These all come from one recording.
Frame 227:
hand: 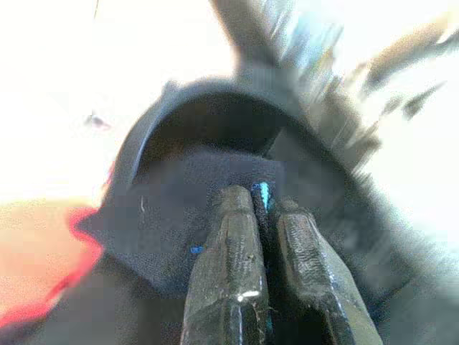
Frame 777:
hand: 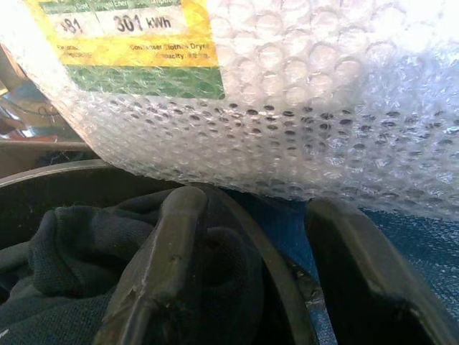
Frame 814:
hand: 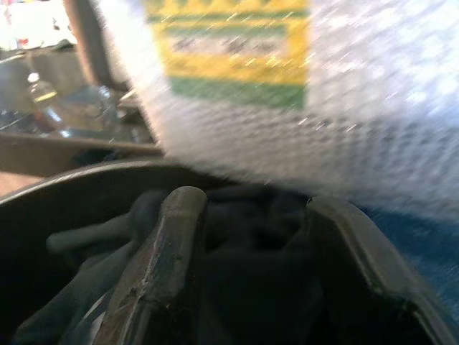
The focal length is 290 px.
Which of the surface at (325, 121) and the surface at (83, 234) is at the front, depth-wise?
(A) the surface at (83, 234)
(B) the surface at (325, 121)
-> B
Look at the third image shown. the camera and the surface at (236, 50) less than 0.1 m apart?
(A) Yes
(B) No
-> B
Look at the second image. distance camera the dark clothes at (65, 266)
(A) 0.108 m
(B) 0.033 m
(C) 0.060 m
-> A
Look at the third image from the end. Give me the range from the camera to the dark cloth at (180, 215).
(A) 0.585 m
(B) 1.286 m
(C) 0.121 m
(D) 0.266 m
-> C
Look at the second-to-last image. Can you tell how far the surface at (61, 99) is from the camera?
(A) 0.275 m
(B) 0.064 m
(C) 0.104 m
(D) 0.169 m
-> D
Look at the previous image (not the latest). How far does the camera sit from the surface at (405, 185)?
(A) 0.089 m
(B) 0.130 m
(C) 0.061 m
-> B
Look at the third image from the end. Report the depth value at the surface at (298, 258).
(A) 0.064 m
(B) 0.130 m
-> A
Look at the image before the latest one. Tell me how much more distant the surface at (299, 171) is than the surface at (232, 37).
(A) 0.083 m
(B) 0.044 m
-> B
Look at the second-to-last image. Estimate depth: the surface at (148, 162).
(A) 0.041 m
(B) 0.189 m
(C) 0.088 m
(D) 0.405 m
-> B
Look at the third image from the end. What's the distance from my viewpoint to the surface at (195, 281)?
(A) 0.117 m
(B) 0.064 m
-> B
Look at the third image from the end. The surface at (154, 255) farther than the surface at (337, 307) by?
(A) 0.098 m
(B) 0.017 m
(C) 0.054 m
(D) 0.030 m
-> C
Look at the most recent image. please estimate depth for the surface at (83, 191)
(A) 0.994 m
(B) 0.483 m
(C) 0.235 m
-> C
